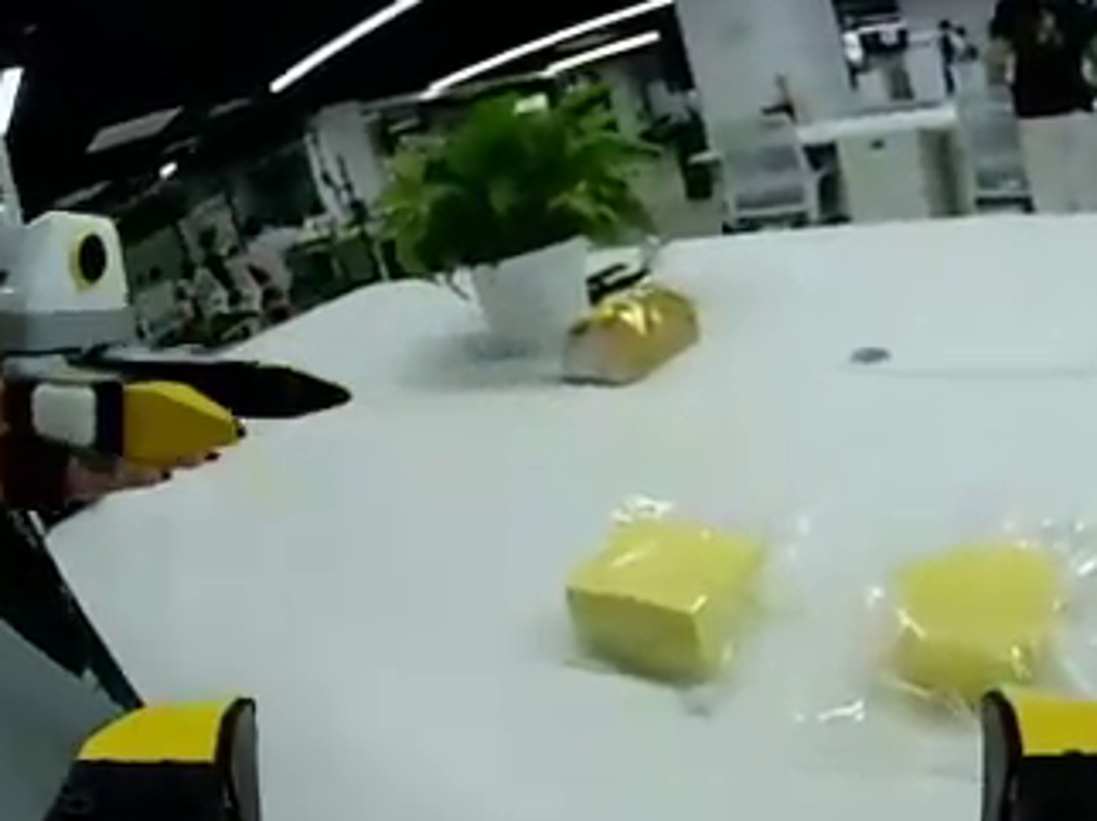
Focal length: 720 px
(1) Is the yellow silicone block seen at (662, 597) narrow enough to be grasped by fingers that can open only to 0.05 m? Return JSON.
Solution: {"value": false}
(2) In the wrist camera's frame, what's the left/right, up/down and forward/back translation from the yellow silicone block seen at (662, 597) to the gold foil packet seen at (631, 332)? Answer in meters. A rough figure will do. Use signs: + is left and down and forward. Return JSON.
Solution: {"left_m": 0.01, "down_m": -0.16, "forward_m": 0.40}
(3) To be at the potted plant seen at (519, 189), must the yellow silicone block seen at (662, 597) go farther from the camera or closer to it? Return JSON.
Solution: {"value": "farther"}
